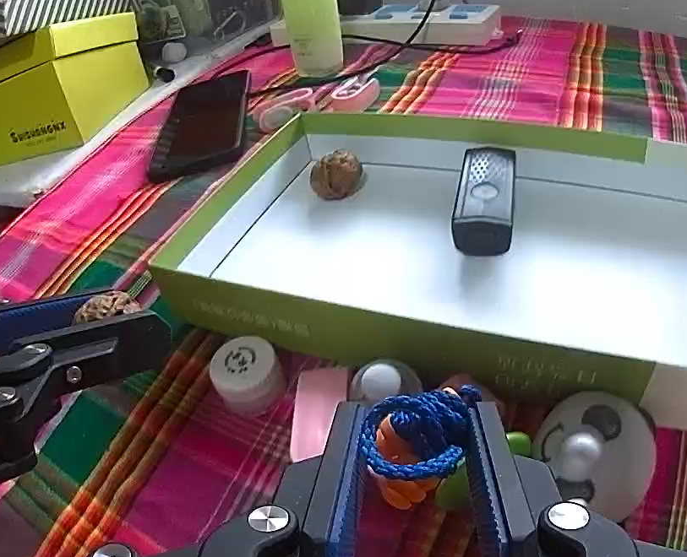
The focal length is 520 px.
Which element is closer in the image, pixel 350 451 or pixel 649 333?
pixel 350 451

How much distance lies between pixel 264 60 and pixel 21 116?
275mm

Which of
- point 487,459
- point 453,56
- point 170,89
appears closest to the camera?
point 487,459

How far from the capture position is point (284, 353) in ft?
0.71

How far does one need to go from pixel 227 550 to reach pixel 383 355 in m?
0.12

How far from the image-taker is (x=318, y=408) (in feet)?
0.54

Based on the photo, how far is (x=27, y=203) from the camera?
0.43 metres

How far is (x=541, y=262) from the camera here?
0.22 m

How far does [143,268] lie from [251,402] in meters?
0.14

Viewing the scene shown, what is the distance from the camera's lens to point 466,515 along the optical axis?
14.9 cm

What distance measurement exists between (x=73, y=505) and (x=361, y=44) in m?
0.49

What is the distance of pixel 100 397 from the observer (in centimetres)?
21.8

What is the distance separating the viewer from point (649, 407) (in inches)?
5.70

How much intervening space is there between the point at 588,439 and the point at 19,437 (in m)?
0.15

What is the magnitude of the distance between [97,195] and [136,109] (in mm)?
187

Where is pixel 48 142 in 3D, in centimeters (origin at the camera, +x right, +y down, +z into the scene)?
(-31.3, -14.2, 47.1)

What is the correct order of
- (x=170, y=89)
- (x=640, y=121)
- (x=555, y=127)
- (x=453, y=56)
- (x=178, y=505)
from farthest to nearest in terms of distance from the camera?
(x=170, y=89) > (x=453, y=56) > (x=640, y=121) > (x=555, y=127) > (x=178, y=505)

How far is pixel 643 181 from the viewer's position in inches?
9.25

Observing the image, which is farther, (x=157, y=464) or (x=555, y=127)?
(x=555, y=127)

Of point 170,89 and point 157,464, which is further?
point 170,89

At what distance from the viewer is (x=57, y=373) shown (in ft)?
0.41

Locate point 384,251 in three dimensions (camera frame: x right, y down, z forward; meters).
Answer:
(0.020, -0.013, 0.247)

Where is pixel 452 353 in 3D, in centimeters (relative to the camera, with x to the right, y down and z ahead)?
(3.6, 2.5, 16.8)
